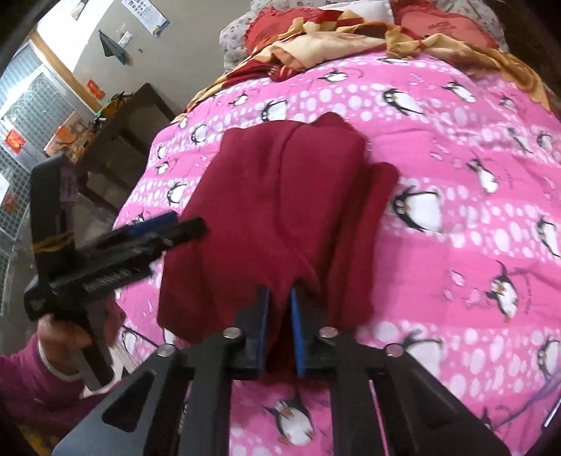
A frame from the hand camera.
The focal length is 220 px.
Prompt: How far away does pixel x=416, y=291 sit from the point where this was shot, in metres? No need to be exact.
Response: Approximately 0.14 m.

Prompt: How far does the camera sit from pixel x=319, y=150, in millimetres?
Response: Approximately 163 mm.

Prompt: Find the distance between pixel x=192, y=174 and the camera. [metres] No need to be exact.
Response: Approximately 0.37 m.

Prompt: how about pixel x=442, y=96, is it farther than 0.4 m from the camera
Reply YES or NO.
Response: NO.

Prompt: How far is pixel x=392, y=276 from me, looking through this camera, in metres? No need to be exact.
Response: Approximately 0.16 m.

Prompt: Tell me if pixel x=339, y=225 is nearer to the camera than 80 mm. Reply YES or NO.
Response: NO.

